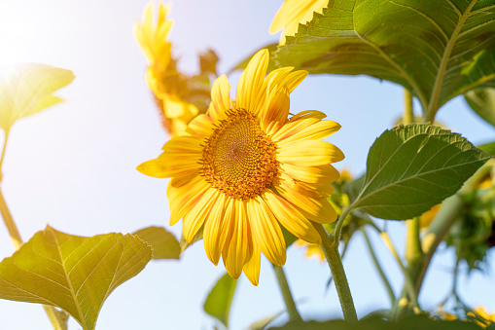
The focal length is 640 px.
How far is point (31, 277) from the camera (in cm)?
38.8
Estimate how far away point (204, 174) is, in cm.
45.8
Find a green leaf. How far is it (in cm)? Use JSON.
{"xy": [415, 170], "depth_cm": 44.8}
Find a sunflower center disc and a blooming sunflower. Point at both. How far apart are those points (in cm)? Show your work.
Sunflower center disc: pixel (239, 157), depth: about 45.3 cm
Blooming sunflower: pixel (250, 170), depth: about 44.2 cm
Gap in the image plane: about 1.2 cm
Depth gap = 45.3 - 44.2 = 1.1 cm
Total distance = sqrt(gap in the image plane^2 + depth gap^2) = sqrt(1.2^2 + 1.1^2) = 1.6 cm
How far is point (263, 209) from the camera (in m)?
0.43
